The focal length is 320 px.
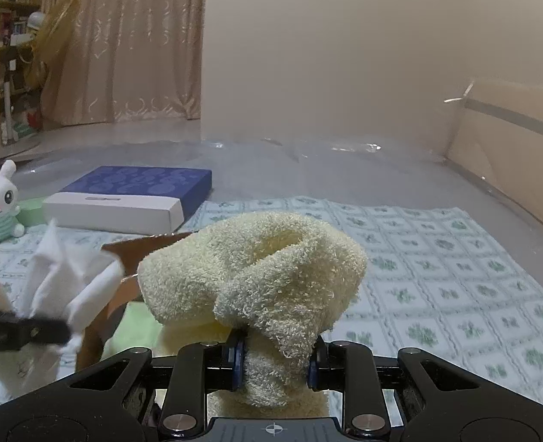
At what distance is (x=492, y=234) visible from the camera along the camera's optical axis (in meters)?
0.697

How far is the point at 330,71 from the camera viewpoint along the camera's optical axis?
1.270 meters

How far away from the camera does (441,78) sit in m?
1.270

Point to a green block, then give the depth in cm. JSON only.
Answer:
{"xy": [29, 213], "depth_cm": 60.6}

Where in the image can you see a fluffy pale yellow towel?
(262, 264)

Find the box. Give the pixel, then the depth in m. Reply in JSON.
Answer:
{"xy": [132, 252], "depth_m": 0.462}

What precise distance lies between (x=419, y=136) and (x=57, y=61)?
235.5cm

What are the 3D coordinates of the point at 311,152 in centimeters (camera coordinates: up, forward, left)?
(26.0, 119.1, -14.8)

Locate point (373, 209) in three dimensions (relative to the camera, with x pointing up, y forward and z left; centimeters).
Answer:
(3.0, 76.7, -25.1)

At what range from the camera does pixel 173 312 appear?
13.2 cm

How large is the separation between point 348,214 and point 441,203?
35.9 cm

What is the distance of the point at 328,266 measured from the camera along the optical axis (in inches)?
3.92

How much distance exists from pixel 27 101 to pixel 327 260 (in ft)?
8.241

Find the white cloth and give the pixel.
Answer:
(68, 273)

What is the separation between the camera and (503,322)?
413 mm

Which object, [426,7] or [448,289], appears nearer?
[448,289]

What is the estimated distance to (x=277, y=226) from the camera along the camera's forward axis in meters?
0.106

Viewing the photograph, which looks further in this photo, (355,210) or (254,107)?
(254,107)

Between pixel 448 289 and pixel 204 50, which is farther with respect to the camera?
pixel 204 50

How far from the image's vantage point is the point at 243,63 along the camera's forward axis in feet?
4.076

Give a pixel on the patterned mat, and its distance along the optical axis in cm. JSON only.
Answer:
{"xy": [447, 277], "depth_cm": 52.2}

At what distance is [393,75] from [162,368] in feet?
4.941
